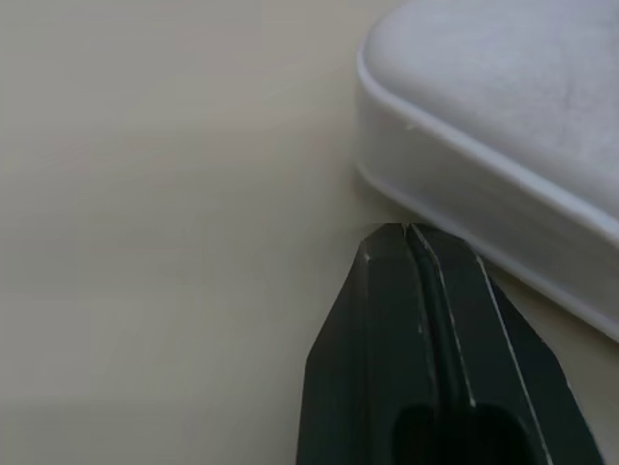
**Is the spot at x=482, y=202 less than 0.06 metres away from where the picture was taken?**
No

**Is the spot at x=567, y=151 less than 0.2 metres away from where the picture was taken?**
Yes

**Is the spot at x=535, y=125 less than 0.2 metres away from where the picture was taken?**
Yes

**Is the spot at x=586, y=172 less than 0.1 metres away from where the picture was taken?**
Yes

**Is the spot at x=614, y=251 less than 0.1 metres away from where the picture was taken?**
Yes

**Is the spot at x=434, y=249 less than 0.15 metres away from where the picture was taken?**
Yes

